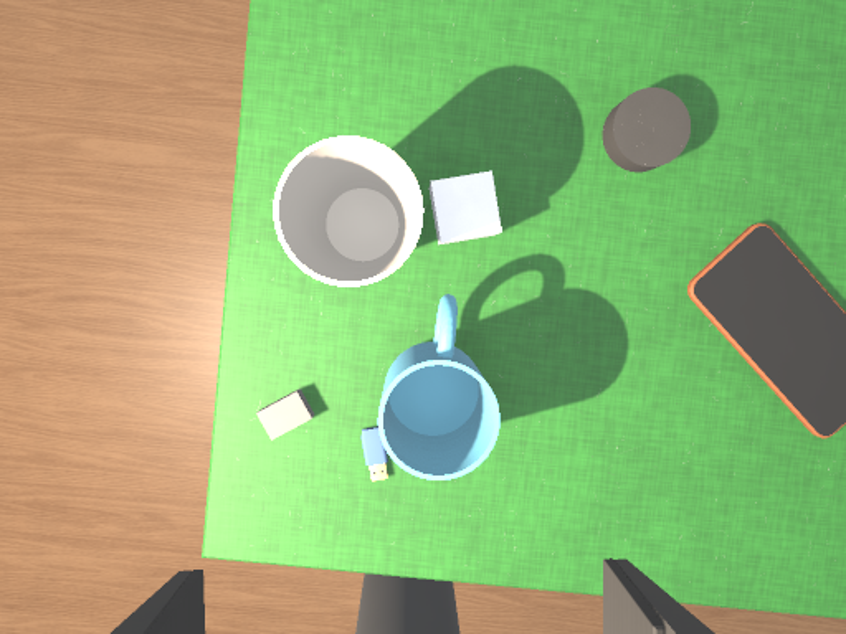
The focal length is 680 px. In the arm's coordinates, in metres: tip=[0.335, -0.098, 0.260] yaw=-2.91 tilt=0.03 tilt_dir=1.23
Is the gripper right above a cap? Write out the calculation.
Cap: at (646, 129)
Going straight down, the gripper lands at: (408, 362)
Gap right in the picture ≈ 0.163 m
Gap up in the picture ≈ 0.158 m
Picture right, in the arm's axes = (cos(yaw), sin(yaw)) = (cos(-2.91), sin(-2.91)) = (-0.973, -0.230)
Picture up, in the arm's axes = (-sin(yaw), cos(yaw)) = (0.230, -0.973)
Move = gap right · picture right + gap up · picture up = 0.163 · (-0.973, -0.230) + 0.158 · (0.230, -0.973) = (-0.122, -0.191) m
Target = tip + move = (0.335, -0.098) + (-0.122, -0.191) = (0.213, -0.289) m
Distance to move = √((-0.122)² + (-0.191)²) = 0.227 m
Lined up (within 0.02 m)? 0.227 ≥ 0.02, so no
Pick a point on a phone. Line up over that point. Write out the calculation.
Phone: at (779, 324)
Going straight down, the gripper lands at: (408, 362)
Gap right in the picture ≈ 0.265 m
Gap up in the picture ≈ 0.024 m
Picture right, in the arm's axes = (cos(yaw), sin(yaw)) = (cos(-2.91), sin(-2.91)) = (-0.973, -0.230)
Picture up, in the arm's axes = (-sin(yaw), cos(yaw)) = (0.230, -0.973)
Move = gap right · picture right + gap up · picture up = 0.265 · (-0.973, -0.230) + 0.024 · (0.230, -0.973) = (-0.252, -0.084) m
Target = tip + move = (0.335, -0.098) + (-0.252, -0.084) = (0.083, -0.182) m
Distance to move = √((-0.252)² + (-0.084)²) = 0.266 m
Lined up already (within 0.02 m)? 0.266 ≥ 0.02, so no
